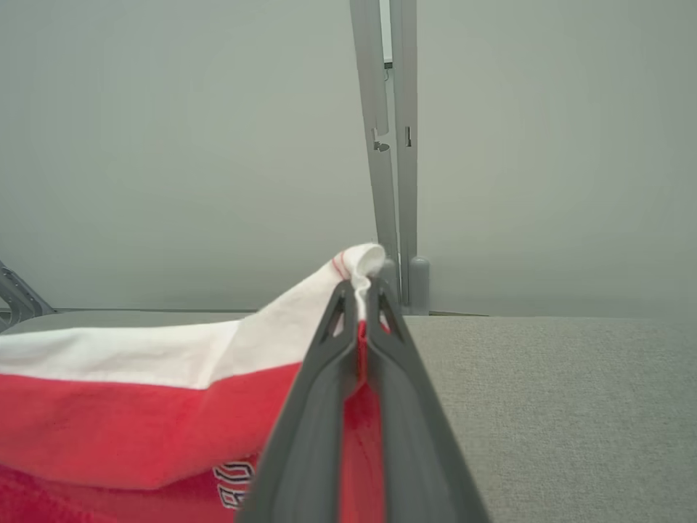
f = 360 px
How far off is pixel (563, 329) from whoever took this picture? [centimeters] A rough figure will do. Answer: About 41 centimeters.
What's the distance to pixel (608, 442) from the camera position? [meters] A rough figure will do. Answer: About 0.30 meters.
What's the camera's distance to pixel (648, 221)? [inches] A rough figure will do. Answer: About 23 inches.
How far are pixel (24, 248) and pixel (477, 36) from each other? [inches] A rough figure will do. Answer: About 42 inches.
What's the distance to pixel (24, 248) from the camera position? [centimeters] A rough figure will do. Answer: About 84 centimeters.
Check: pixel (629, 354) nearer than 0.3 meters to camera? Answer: No.
